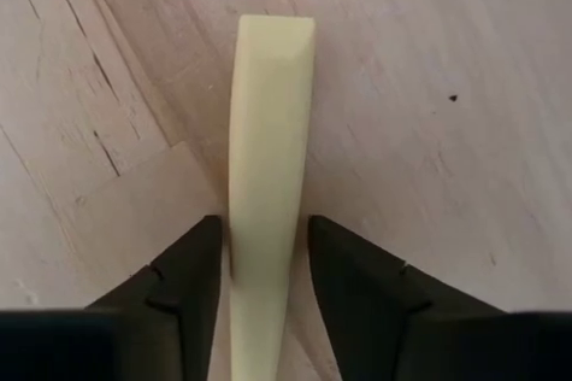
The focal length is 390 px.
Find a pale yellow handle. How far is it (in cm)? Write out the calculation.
Location: (273, 46)
Opposite edges: (229, 197), (299, 202)
Apparent span = √((299 − 229)² + (202 − 197)²) = 70 px
Actual span ≈ 1.8 cm
Depth = focal length × actual span / apparent span = 390 × 1.8 / 70 = 10.0 cm
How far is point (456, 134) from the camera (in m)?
0.104
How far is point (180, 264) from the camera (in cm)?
7.5
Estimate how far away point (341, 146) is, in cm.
10.5
